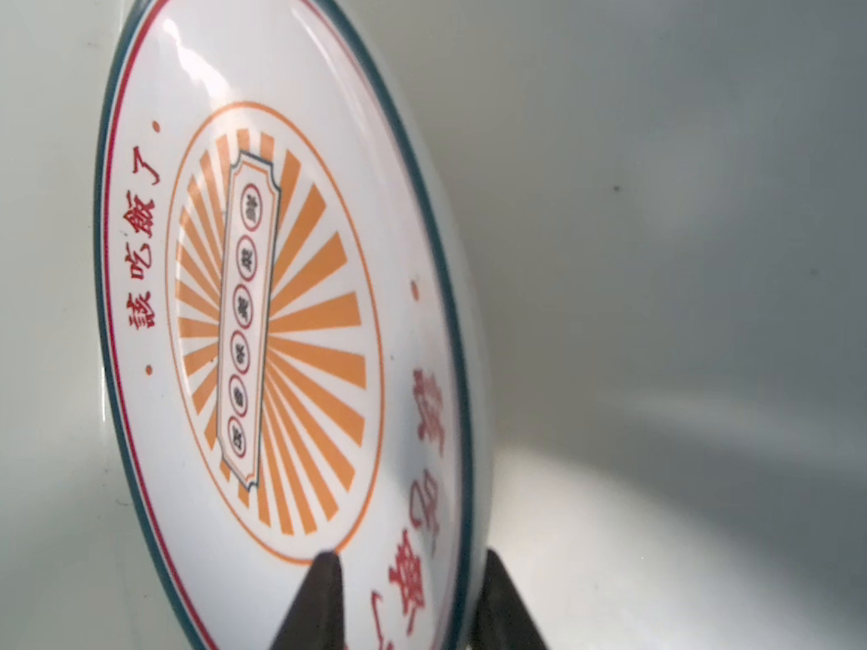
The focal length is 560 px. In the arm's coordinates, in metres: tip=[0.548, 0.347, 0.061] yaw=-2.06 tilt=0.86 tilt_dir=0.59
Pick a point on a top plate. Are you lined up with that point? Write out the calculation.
Top plate: at (279, 326)
Where the gripper would land if it went straight down: (499, 507)
Offset right in the picture ~ -0.050 m
Offset up in the picture ~ 0.031 m
Picture right, in the arm's axes = (cos(yaw), sin(yaw)) = (cos(-2.06), sin(-2.06)) = (-0.470, -0.883)
Picture up, in the arm's axes = (-sin(yaw), cos(yaw)) = (0.883, -0.470)
Move = offset right * picture right + offset up * picture up = -0.050 * (-0.470, -0.883) + 0.031 * (0.883, -0.470) = (0.051, 0.030) m
Target = tip + move = (0.548, 0.347) + (0.051, 0.030) = (0.599, 0.377) m
Distance to move = sqrt(0.051**2 + 0.030**2) = 0.059 m
Lined up (within 0.02 m)? 0.059 >= 0.02, so no
